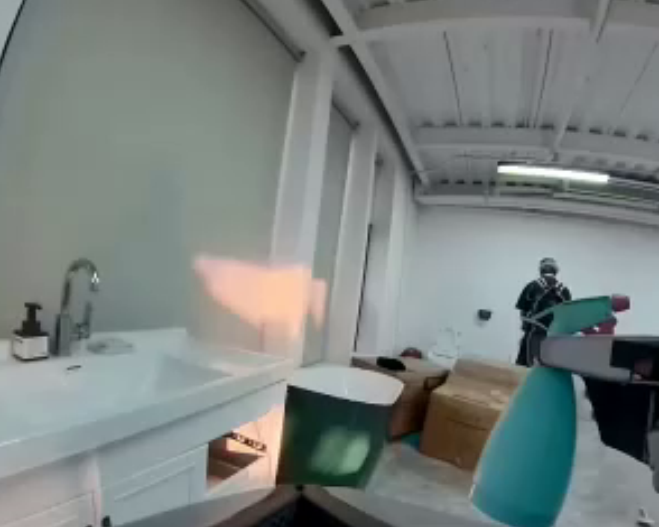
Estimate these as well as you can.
[request] Depth of the spot at pixel (453, 306) from the viewer? Tell me briefly.
[reply] Depth: 4.87 m.
[request] Which of the two, the spot at pixel (321, 395) or the spot at pixel (409, 467), is further from the camera? Tell me briefly.
[reply] The spot at pixel (409, 467) is deeper.
[request] distance from camera to the spray bottle? Tell me briefly. Don't guess: give absent if it isn't shown.
[reply] It's about 0.22 m away.
